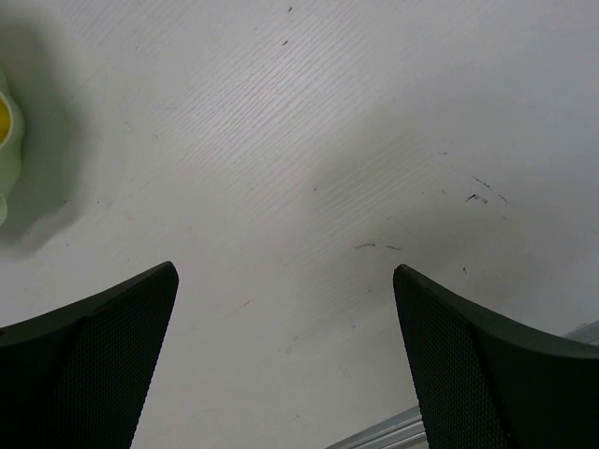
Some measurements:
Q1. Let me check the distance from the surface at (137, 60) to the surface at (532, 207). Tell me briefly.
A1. Straight line: 0.316 m.

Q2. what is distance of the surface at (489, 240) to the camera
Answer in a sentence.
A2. The surface at (489, 240) sits about 0.267 m away.

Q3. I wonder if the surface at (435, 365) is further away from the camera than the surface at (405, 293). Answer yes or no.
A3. no

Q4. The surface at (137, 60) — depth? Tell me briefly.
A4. Somewhere near 0.286 m.

